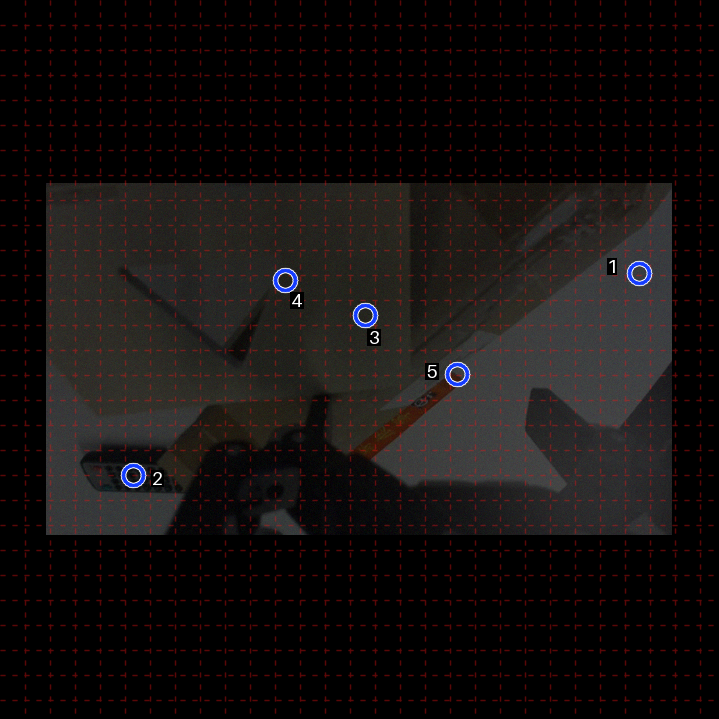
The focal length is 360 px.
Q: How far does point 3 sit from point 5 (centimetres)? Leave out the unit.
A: 20.9
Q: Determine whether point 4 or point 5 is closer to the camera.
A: point 4
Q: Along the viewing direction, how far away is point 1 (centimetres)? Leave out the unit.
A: 26.7
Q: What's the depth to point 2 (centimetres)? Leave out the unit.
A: 35.8
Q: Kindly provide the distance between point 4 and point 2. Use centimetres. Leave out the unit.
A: 34.0
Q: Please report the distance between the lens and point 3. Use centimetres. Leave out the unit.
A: 12.9
